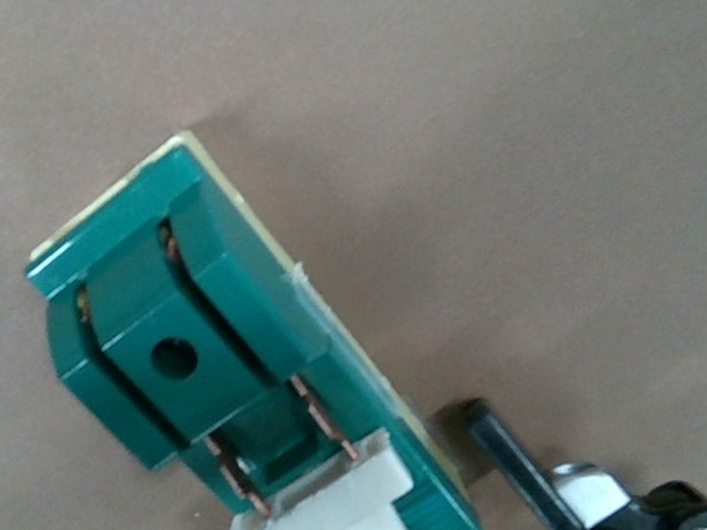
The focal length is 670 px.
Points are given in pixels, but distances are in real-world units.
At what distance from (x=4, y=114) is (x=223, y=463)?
91mm

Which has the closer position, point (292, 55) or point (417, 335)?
point (292, 55)

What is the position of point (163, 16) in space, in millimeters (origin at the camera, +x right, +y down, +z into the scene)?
(-41, -53, 142)

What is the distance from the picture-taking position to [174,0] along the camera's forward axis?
14.2 cm

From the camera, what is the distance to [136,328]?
0.11 metres

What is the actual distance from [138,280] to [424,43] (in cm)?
8.2

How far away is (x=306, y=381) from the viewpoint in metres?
0.14

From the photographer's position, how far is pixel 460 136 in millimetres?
159

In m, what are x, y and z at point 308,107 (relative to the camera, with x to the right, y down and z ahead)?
(-0.011, -0.035, 0.152)

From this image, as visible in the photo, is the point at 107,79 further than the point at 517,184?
No

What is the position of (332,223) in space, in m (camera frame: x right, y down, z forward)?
(-0.005, -0.010, 0.160)

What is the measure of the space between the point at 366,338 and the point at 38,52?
10.1cm

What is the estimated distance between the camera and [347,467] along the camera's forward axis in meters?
0.13

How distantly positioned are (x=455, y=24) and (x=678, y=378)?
0.363ft

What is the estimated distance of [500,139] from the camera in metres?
0.16

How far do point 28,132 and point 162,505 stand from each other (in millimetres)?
103

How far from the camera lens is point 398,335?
0.559 feet

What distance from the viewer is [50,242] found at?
13.9 cm

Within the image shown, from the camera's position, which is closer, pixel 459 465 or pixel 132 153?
pixel 132 153

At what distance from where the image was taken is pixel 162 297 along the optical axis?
0.11 m

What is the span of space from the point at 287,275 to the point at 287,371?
0.03 meters
